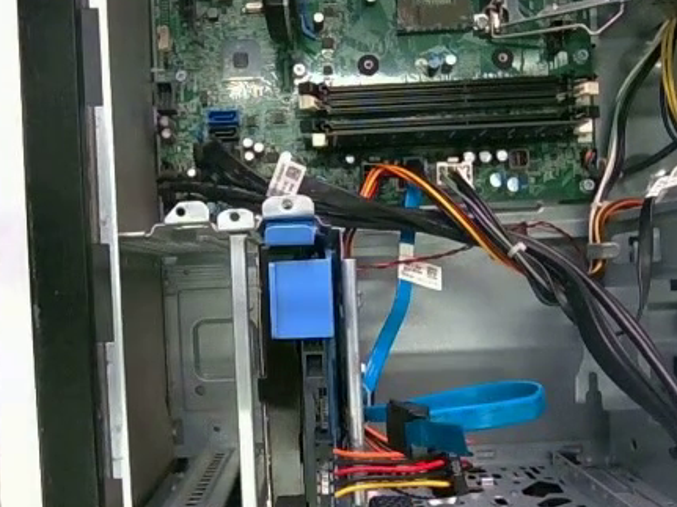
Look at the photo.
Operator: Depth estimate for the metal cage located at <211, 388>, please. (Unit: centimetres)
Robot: approx. 35.9 cm
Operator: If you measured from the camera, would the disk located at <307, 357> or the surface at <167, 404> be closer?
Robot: the disk located at <307, 357>
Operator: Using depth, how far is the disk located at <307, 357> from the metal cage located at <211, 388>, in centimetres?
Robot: approx. 16.2 cm
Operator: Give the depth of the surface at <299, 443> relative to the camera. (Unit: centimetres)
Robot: approx. 21.3 cm
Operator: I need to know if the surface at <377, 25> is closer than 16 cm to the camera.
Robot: no
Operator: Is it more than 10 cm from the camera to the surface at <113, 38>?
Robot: yes
